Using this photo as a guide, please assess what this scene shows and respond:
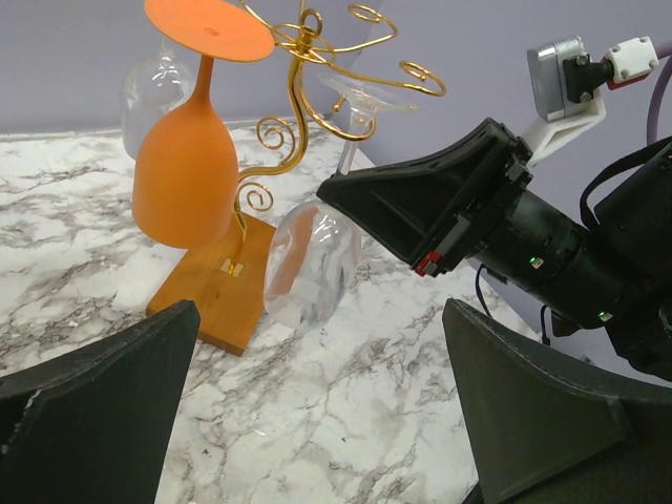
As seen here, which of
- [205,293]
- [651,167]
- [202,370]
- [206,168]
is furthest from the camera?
[205,293]

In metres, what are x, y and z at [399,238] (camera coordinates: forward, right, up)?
(0.281, 0.041, 0.012)

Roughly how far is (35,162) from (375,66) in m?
0.647

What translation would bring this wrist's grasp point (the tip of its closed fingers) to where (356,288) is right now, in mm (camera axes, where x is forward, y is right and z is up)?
(488, 33, -29)

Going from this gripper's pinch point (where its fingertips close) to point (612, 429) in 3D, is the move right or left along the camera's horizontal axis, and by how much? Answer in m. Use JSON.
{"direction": "right", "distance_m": 0.046}

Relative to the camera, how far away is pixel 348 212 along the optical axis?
0.938 ft

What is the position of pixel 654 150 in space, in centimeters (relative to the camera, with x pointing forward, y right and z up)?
(22.9, 17.8, 6.0)

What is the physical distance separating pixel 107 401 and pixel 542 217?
24.4 centimetres

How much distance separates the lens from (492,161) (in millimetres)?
234

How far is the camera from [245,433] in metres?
0.431

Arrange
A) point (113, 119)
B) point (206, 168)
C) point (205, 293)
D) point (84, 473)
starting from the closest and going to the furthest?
point (84, 473) < point (206, 168) < point (205, 293) < point (113, 119)

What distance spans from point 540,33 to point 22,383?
0.781 m

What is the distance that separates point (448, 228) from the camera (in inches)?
10.05

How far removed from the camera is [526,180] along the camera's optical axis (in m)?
0.225

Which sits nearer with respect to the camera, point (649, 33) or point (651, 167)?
point (651, 167)

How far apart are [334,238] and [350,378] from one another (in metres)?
0.286

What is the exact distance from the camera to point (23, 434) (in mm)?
67

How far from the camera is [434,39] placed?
76.7 cm

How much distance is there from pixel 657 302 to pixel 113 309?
49.9cm

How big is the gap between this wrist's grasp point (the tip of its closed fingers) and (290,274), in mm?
162

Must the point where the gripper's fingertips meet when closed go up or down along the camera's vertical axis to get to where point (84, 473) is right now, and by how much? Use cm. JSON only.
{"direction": "down", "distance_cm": 2.5}

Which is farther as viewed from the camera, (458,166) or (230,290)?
(230,290)

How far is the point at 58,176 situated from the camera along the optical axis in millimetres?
547

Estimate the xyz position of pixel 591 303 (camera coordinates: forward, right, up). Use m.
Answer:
(0.259, 0.160, -0.030)

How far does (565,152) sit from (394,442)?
527 millimetres

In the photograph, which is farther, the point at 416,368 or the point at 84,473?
the point at 416,368

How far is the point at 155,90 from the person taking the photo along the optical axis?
1.138ft
